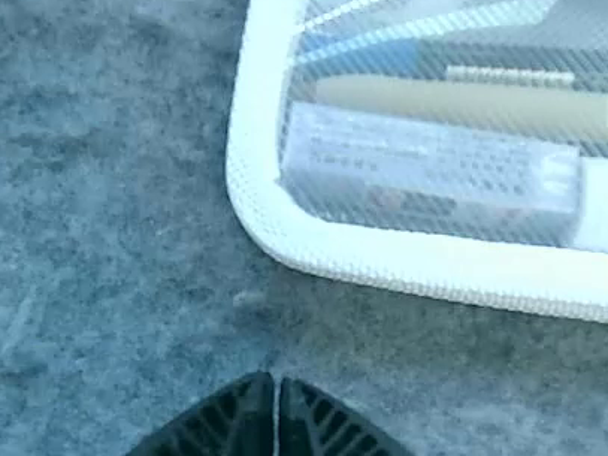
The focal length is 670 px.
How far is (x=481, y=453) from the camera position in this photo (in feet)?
0.445

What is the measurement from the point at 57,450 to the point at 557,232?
0.116 m

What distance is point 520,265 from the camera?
5.20 inches

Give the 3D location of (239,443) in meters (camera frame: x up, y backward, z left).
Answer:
(-0.036, -0.110, 0.011)

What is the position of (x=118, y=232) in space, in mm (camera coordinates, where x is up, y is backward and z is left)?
(-1, -155, 42)

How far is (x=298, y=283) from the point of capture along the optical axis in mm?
149

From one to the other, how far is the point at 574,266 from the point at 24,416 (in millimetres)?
118

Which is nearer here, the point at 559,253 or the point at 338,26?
the point at 559,253

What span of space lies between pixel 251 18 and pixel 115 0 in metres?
0.039

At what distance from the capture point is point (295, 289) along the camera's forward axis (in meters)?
0.148

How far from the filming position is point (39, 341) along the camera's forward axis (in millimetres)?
148

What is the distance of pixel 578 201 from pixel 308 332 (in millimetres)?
66

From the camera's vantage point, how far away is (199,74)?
0.166 meters

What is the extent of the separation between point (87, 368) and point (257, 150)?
0.197 ft

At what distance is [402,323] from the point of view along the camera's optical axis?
0.145m

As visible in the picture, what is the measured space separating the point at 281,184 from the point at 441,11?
0.059m

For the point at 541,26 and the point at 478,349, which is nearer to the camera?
the point at 478,349

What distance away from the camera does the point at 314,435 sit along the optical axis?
0.106 meters

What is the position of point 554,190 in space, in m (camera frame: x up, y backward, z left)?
(0.008, -0.149, -0.056)

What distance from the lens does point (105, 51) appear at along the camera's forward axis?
169 mm
